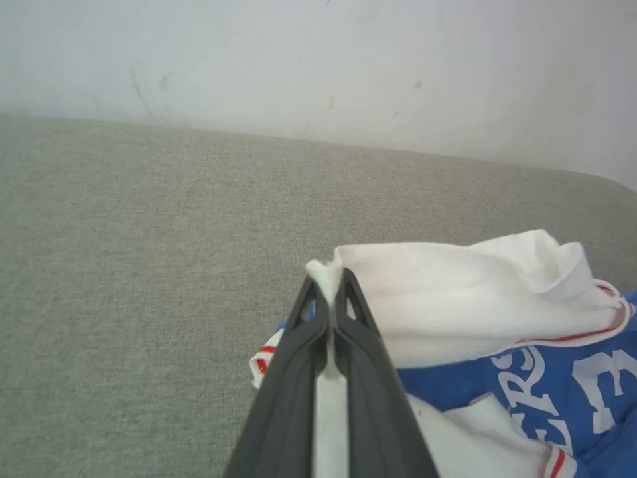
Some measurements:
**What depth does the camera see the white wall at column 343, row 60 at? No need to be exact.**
440 mm

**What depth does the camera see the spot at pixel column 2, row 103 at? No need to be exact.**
443 mm

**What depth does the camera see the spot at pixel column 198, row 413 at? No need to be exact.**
171 mm

